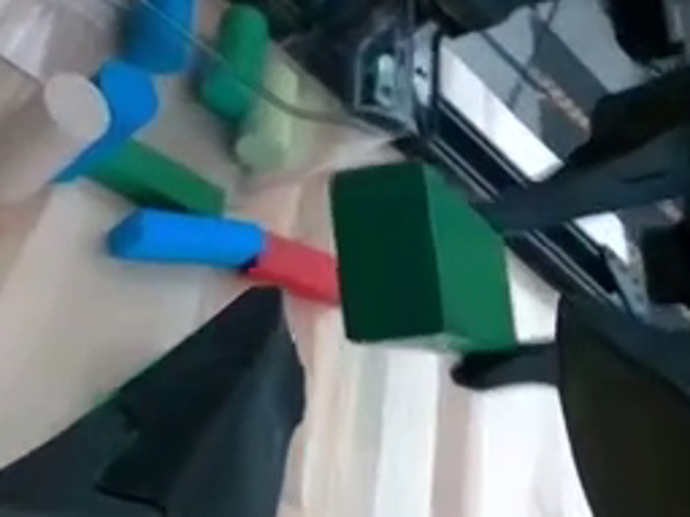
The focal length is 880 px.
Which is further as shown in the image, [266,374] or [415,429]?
[415,429]

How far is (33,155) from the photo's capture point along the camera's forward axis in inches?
13.59

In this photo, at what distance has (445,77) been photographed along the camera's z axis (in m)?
0.713

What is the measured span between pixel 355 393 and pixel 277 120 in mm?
156

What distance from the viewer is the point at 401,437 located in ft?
1.648

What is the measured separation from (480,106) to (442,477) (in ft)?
1.144

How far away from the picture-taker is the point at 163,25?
449mm

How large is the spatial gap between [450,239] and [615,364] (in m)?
0.040

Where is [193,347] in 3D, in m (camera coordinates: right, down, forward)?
(-0.015, 0.009, 0.089)

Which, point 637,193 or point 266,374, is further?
point 637,193

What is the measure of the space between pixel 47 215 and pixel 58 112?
67 millimetres

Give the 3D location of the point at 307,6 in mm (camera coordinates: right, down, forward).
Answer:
(-25, -167, 571)

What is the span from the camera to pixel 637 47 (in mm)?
235

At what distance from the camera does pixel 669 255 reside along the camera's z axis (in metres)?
0.235

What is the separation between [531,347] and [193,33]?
14.82 inches

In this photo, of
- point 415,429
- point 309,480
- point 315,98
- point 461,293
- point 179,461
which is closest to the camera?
point 179,461

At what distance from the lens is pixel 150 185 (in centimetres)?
41.6

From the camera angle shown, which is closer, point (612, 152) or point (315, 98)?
point (612, 152)

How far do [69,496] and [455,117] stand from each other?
25.13 inches

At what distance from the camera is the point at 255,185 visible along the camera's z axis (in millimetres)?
500

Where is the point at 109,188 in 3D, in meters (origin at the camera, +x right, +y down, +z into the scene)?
(-0.111, -0.034, 0.415)

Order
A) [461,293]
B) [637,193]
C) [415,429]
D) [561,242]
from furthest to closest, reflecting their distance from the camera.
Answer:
1. [561,242]
2. [415,429]
3. [637,193]
4. [461,293]

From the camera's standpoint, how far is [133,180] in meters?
0.412
